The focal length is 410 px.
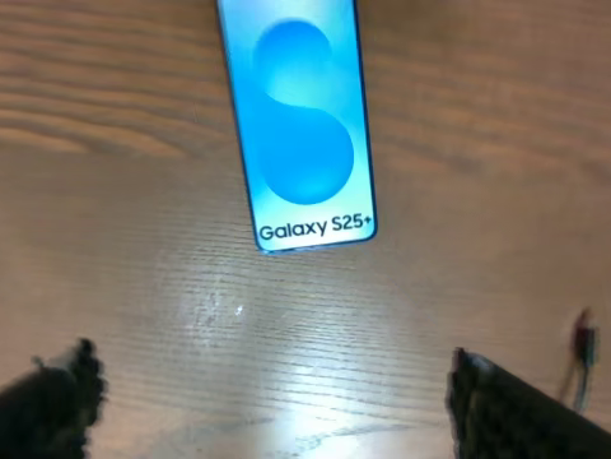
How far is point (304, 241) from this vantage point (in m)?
0.254

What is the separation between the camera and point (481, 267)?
273 mm

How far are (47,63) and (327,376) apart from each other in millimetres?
264

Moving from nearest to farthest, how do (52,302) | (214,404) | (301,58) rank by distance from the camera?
1. (301,58)
2. (52,302)
3. (214,404)

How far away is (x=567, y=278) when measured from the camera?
27.8 cm

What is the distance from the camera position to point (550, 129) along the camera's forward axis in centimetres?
25.4

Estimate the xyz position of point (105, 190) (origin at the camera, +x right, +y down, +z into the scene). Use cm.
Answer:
(-12.4, -2.4, 24.8)

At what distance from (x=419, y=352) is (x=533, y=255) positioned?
0.316 ft

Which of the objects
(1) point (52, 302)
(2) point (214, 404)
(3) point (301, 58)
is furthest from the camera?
(2) point (214, 404)

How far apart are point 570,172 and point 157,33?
26.0 centimetres

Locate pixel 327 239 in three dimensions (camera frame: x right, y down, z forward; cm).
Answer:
(1.3, 0.6, 25.4)

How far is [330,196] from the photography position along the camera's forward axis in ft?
0.813

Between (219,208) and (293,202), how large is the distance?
47 millimetres

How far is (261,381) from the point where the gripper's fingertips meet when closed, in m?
0.203

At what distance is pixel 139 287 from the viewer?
264mm

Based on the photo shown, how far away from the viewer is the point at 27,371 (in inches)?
10.76

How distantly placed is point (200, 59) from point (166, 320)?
16.6cm

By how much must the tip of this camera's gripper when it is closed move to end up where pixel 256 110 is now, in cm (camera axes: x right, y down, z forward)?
(-2.1, -10.1, 13.9)

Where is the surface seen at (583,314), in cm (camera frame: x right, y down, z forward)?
(18.3, 5.6, 28.4)

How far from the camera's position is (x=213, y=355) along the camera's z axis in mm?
277

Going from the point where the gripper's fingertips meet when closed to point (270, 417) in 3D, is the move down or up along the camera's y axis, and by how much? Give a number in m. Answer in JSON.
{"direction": "down", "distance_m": 0.099}

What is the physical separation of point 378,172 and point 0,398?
0.726 ft

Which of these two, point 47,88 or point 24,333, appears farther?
point 24,333

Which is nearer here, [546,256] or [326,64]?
[326,64]

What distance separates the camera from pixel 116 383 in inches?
10.98

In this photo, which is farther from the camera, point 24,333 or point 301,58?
point 24,333

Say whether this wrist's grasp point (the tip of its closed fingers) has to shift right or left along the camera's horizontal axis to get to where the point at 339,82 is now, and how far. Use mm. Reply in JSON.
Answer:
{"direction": "right", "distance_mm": 26}
